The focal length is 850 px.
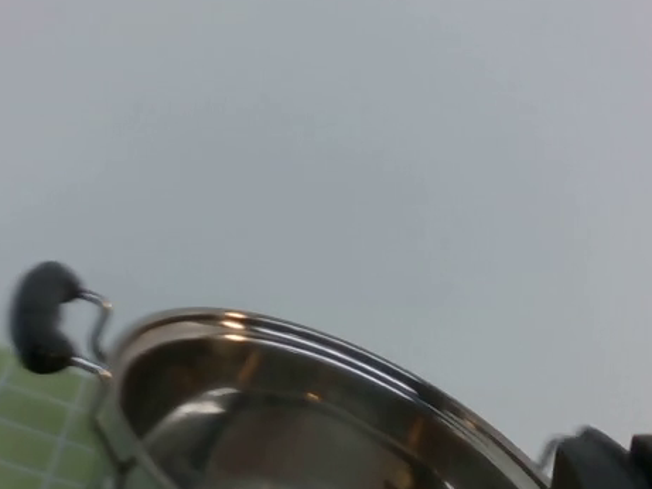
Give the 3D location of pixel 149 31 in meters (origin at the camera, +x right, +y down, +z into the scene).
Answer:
(-0.108, -0.130, 0.527)

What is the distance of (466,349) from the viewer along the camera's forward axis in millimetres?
610

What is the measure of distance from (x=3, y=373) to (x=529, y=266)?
36.1 cm

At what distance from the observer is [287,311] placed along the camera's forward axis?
1.945 ft

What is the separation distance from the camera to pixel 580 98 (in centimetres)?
55.1

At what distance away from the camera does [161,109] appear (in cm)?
54.2

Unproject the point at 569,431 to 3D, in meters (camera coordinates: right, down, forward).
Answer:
(0.180, 0.139, 0.640)

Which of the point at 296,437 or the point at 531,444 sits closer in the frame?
the point at 296,437

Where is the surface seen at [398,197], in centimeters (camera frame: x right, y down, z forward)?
(4.8, -3.1, 57.0)

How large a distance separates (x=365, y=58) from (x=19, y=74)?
0.215m

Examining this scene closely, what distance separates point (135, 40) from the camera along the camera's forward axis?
1.731 ft

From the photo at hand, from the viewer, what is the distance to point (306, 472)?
487 mm

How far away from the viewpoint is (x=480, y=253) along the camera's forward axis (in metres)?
0.586

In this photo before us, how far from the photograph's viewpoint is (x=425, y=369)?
2.012 ft

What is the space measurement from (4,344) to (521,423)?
1.232ft

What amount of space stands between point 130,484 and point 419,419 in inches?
8.26

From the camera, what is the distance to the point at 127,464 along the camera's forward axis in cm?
31.9

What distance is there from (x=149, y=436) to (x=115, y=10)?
262 millimetres

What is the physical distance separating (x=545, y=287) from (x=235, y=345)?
242mm
